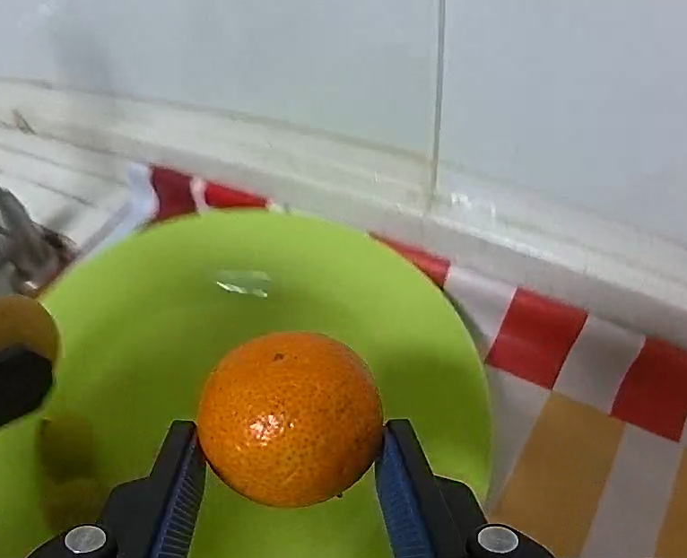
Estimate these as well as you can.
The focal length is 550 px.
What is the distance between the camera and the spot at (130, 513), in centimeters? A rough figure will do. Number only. 8
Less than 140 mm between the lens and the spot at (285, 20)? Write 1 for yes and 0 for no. 0
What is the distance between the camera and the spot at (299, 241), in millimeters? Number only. 258
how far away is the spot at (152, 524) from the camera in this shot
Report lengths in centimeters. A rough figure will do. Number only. 8
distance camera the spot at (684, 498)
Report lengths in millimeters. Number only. 187
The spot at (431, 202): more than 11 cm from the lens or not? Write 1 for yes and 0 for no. 1
